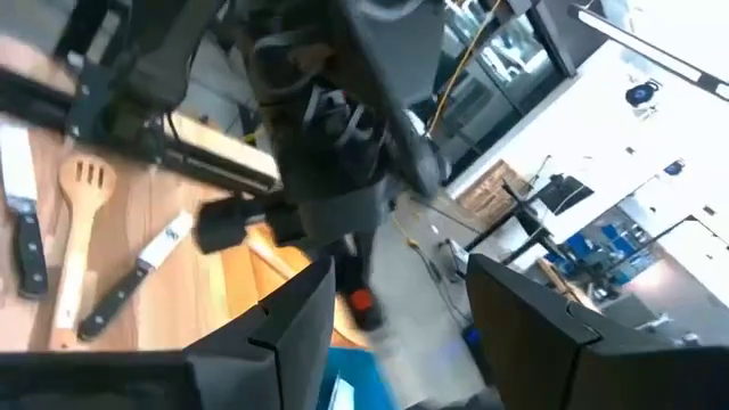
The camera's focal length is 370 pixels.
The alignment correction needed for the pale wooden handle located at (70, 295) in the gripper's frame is 314 millimeters left and 157 millimeters down.
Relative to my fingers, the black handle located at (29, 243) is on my left.
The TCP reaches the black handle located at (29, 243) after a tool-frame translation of 356 millimeters left, 109 millimeters down and 231 millimeters forward.
